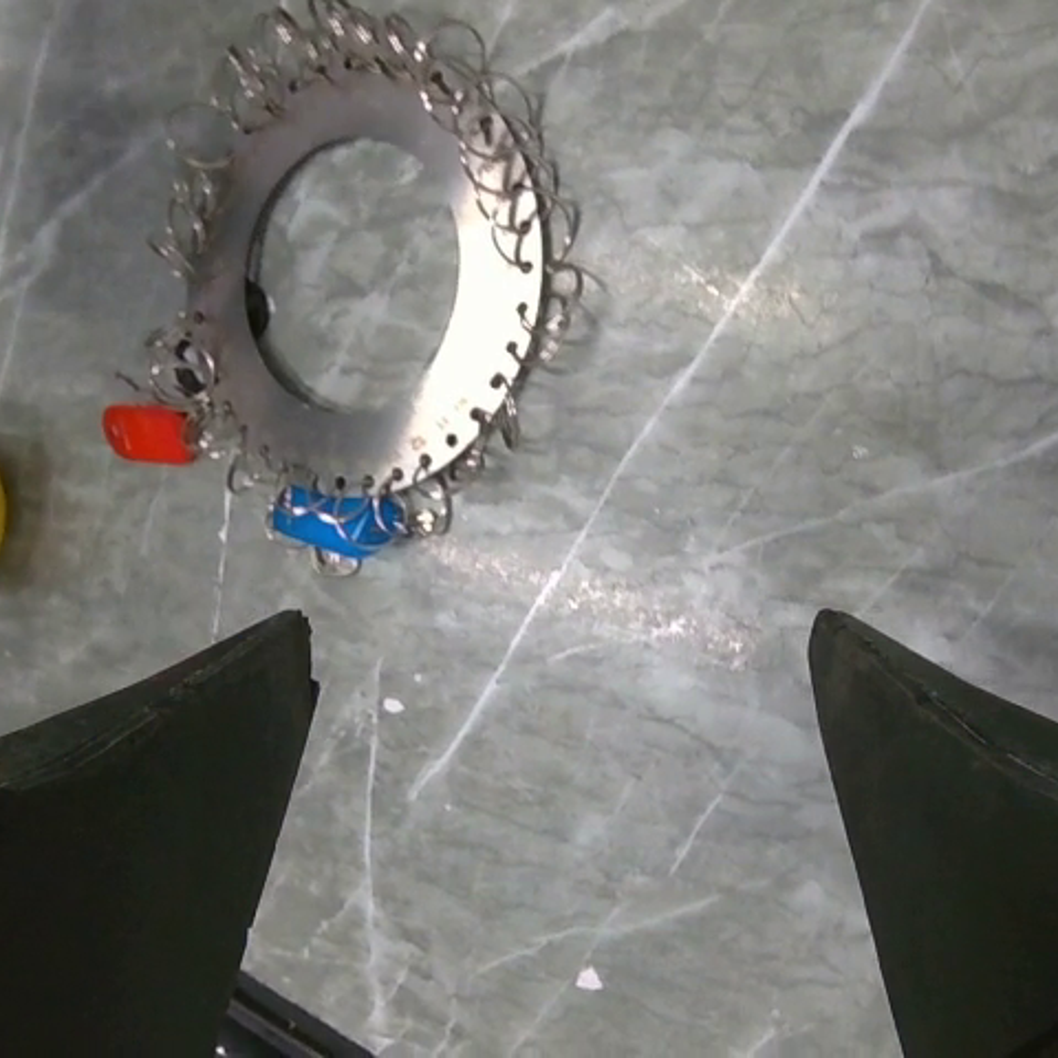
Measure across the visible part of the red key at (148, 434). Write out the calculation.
Physical size: about 2.2 cm
Endpoints: (148, 404), (148, 463)
Size in the image = 463 - 404 = 59 px
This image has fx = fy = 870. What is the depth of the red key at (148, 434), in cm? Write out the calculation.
Depth = focal length * physical size / size in the image = 870 * 2.2 / 59 = 32.4 cm
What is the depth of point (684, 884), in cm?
25.1
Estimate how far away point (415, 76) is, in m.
0.261
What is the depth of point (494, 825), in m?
0.278
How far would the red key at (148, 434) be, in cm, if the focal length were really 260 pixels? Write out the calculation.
Depth = focal length * physical size / size in the image = 260 * 2.2 / 59 = 9.7 cm
